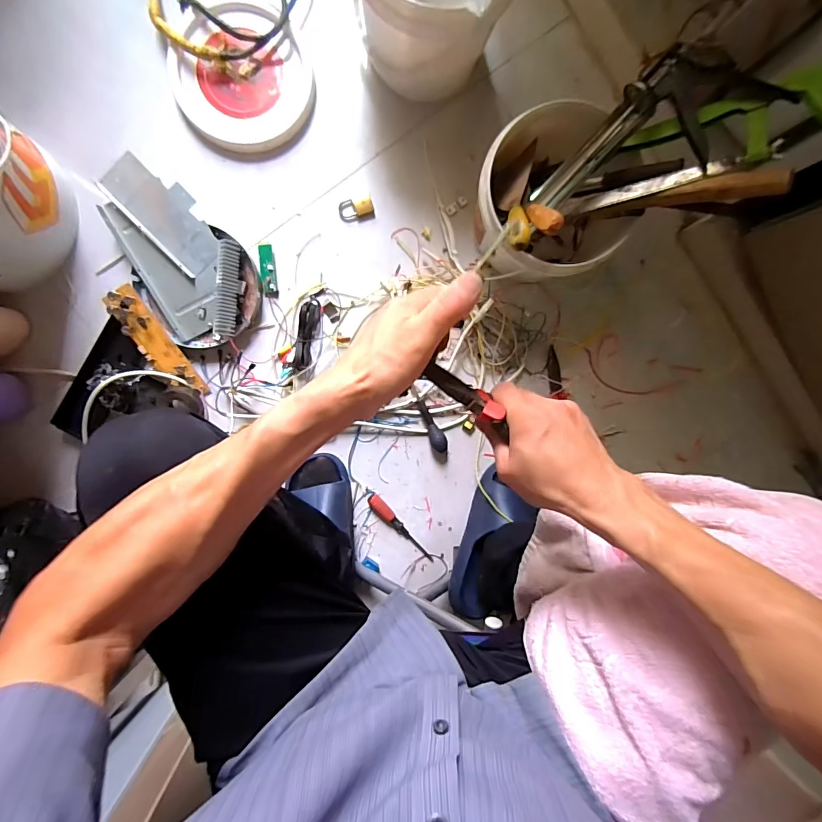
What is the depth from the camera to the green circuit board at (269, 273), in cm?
73.4
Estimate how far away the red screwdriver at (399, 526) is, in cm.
78.5
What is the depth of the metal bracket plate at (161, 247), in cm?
70.3
